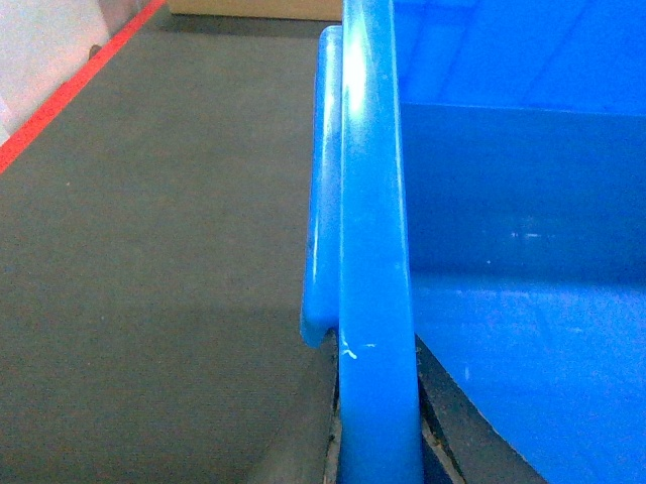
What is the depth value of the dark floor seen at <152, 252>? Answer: 487mm
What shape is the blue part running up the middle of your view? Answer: A long, straight bar
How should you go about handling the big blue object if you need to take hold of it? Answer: Approach its raised edge slowly and close your grip gently, checking that it is secure before you try to move it.
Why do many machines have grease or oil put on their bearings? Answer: It reduces friction and wear between the moving parts.
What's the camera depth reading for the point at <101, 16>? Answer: 838mm
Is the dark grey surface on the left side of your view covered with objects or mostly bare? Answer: It is mostly bare.
